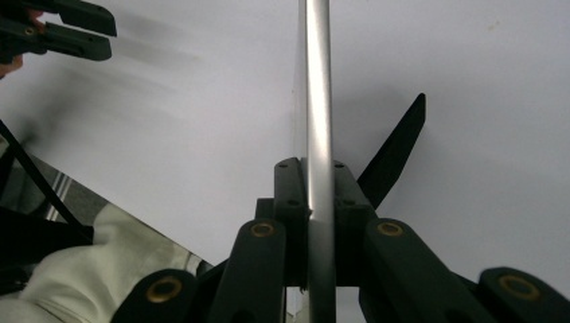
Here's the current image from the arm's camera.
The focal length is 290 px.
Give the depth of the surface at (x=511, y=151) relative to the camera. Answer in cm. About 20 centimeters
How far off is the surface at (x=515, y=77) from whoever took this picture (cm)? About 20 centimeters
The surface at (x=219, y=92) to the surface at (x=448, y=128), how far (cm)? About 20 centimeters
